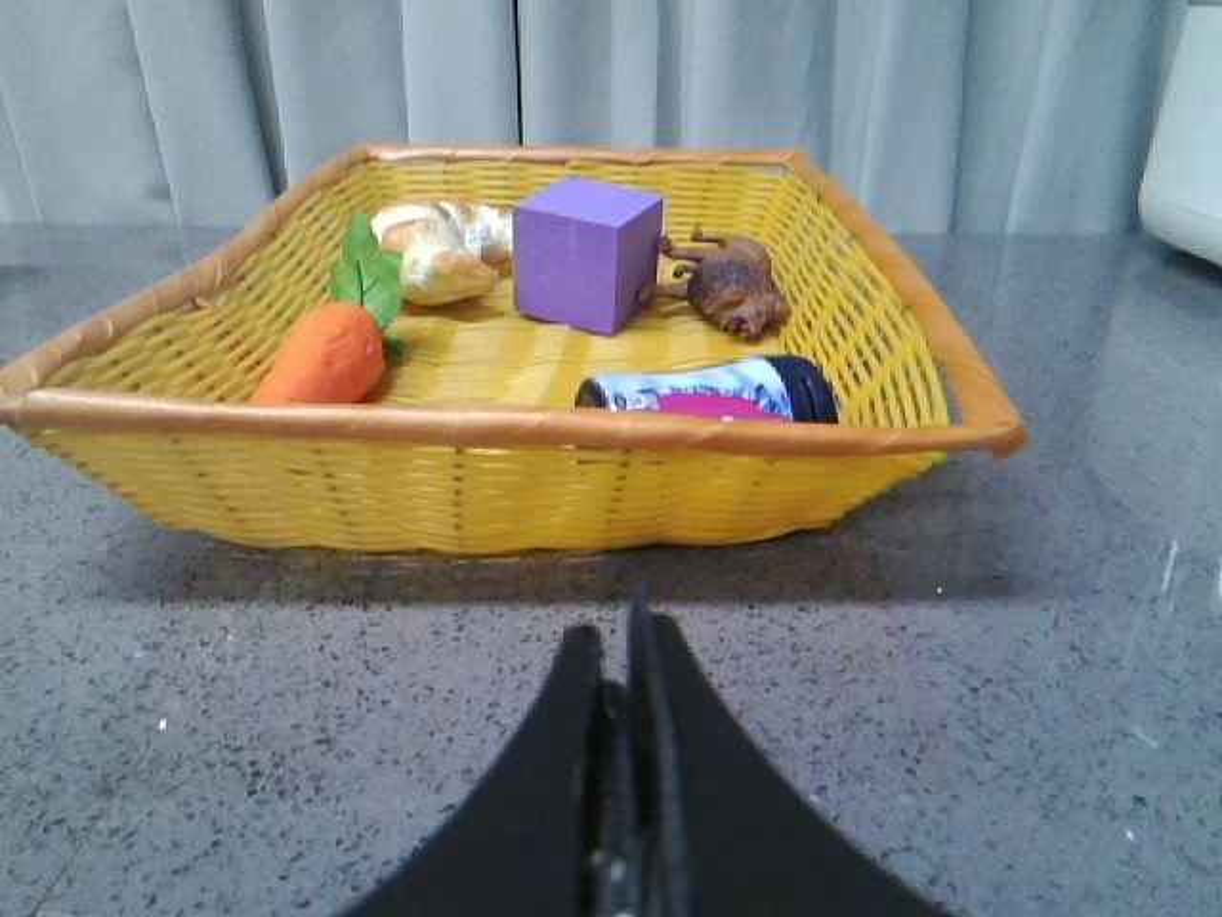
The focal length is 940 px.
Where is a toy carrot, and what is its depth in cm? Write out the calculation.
Location: (329, 362)
Edges: (312, 309), (384, 349)
Apparent size = √((384 - 312)² + (349 - 309)²) = 82 px
Real size ≈ 3.4 cm
Distance from the camera = focal length · real size / apparent size = 940 · 3.4 / 82 = 39.0 cm
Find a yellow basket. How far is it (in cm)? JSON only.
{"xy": [468, 457], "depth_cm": 25.2}
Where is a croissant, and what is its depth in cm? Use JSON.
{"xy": [455, 243], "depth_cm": 50.5}
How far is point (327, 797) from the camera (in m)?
0.214
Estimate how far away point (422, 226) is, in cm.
49.0
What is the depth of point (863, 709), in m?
0.240
